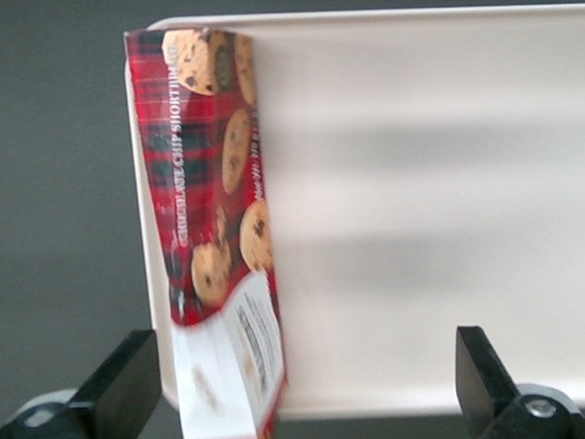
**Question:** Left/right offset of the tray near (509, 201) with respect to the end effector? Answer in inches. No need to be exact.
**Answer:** right 5

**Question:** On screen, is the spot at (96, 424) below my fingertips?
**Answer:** yes

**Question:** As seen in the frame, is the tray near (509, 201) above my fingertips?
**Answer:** yes

